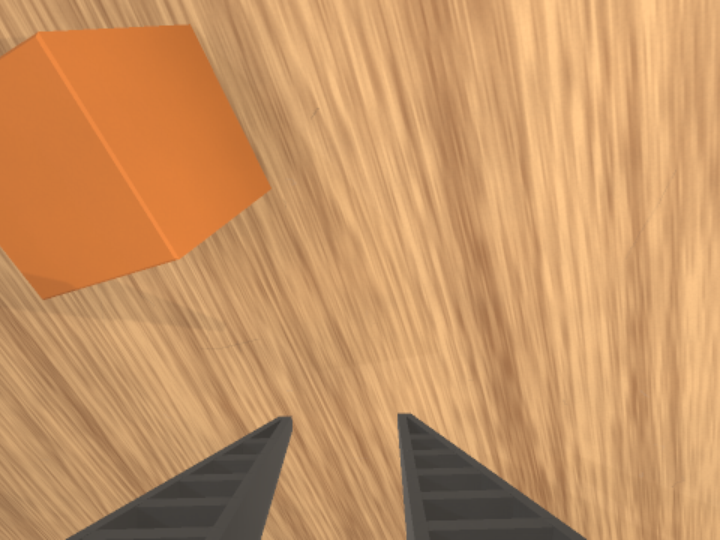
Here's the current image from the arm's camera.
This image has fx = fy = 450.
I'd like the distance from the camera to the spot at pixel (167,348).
20.6 cm or so.

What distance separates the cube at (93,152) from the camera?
10.0 cm or so.

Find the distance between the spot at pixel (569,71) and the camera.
The spot at pixel (569,71) sits about 11.1 cm away.

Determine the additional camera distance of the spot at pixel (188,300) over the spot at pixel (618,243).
Just about 5.9 cm.

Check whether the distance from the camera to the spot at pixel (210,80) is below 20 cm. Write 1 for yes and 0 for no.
1

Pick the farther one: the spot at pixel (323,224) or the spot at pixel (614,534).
The spot at pixel (614,534) is more distant.

